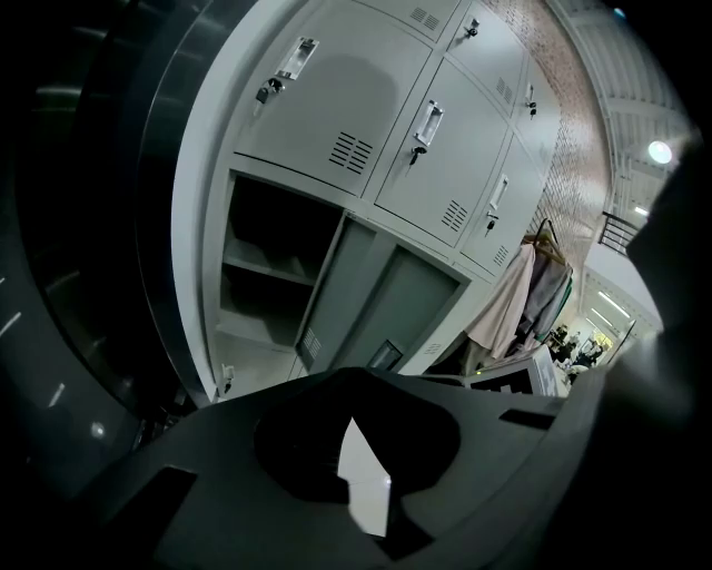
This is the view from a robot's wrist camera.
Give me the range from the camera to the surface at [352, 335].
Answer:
It's 12.7 in away.
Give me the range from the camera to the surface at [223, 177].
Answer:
It's 9.4 in away.
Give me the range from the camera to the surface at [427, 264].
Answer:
It's 8.5 in away.
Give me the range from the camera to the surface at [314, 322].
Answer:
It's 16.9 in away.
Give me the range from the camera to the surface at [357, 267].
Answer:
It's 12.3 in away.
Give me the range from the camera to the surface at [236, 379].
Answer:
It's 20.6 in away.
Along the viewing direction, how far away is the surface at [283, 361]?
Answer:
Maybe 20.1 in.
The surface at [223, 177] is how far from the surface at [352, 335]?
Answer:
roughly 15.8 in
